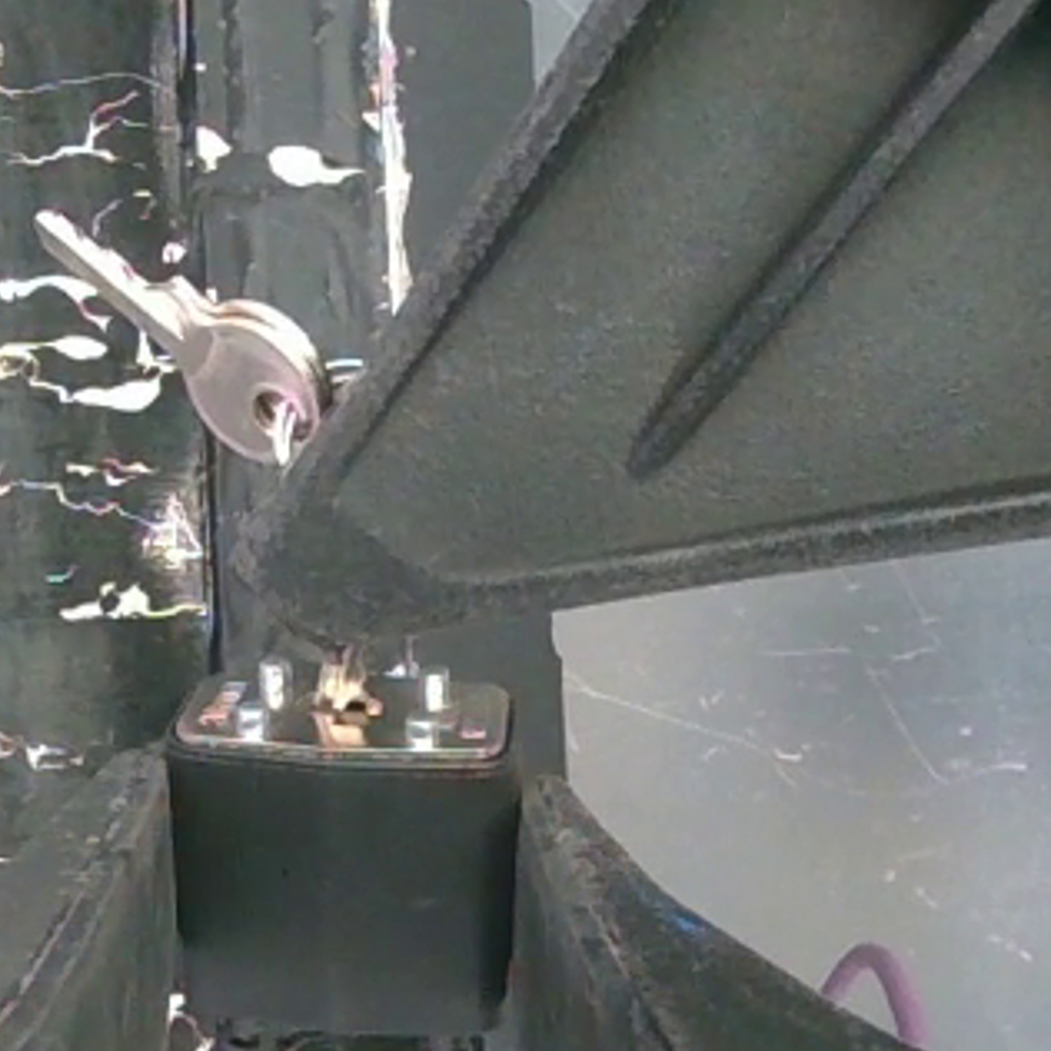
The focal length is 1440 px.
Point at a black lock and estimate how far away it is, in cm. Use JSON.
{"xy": [344, 809], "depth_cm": 13.1}
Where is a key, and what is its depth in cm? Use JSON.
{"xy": [247, 360], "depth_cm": 13.0}
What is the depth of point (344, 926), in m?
0.135
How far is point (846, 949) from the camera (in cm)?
53.2
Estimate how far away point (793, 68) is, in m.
0.108
